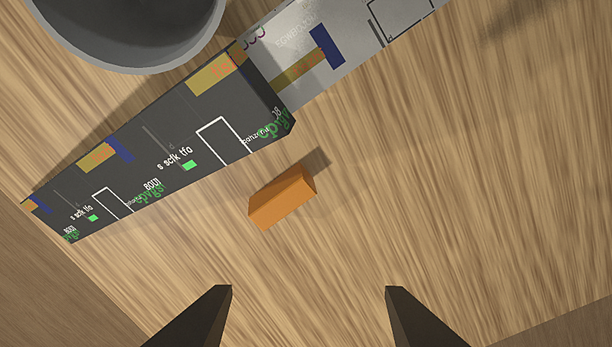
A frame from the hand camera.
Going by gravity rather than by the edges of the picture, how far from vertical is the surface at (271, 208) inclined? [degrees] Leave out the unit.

90

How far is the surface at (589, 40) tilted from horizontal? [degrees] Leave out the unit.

0

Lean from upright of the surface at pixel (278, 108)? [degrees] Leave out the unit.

25

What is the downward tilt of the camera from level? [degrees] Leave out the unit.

64

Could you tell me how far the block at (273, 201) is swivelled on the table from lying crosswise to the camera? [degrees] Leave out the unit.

37

